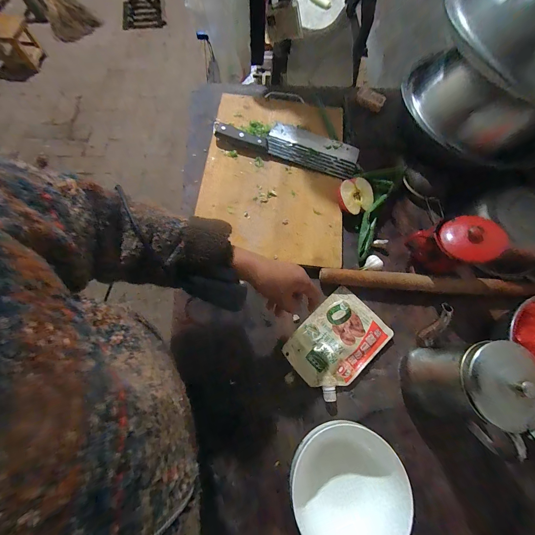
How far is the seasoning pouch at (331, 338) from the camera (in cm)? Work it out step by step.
Edge pixels: (369, 308), (303, 380)
Real span ~ 17.2 cm
Span in pixels = sqrt((369 - 303)**2 + (380 - 308)**2) = 98 px
Focal length ~ 260 px
Depth = focal length * real span / span in pixels = 260 * 17.2 / 98 = 45.6 cm
